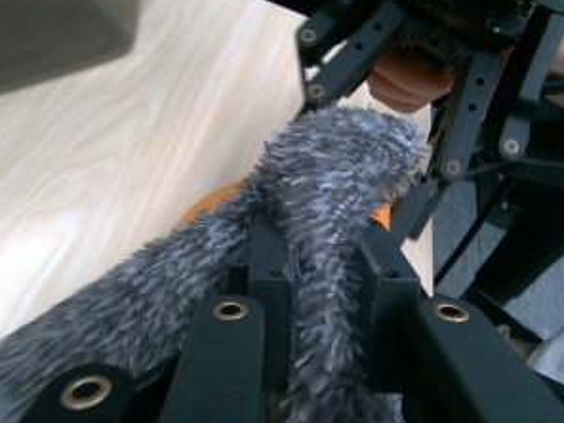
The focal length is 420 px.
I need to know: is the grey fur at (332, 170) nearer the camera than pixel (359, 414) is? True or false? False
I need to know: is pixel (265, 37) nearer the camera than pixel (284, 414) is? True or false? False
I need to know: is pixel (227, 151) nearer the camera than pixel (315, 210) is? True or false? False
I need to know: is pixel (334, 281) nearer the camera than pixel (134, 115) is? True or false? True
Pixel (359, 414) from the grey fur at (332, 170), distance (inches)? 2.2 inches
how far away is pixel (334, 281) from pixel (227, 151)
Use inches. 9.0 inches
